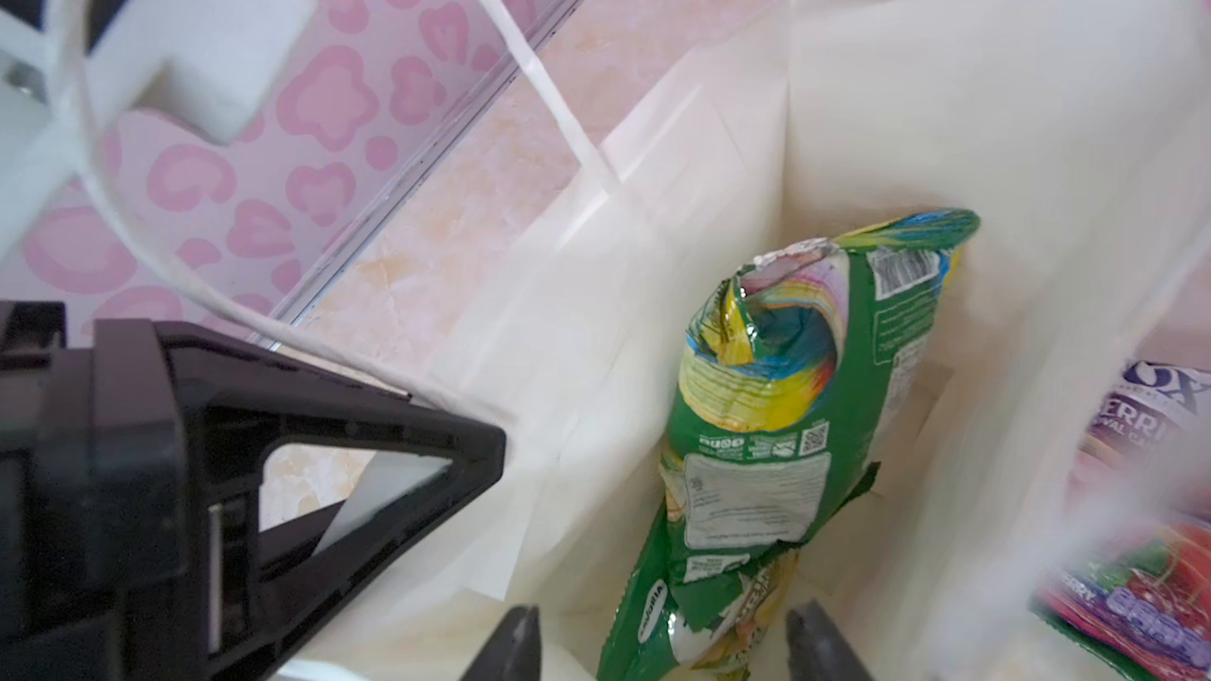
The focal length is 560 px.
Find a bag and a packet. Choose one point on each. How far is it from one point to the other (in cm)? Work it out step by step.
Bag: pixel (971, 120), depth ≈ 18.2 cm
Packet: pixel (809, 332), depth ≈ 19.1 cm
Difference in the image plane ≈ 8.1 cm
Depth difference = 19.1 - 18.2 = 0.9 cm
Straight-line distance = √(difference in the image plane² + depth difference²) = √(8.1² + 0.9²) = 8.1 cm
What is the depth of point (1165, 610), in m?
0.255
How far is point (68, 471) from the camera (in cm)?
7.7
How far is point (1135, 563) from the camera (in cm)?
26.4
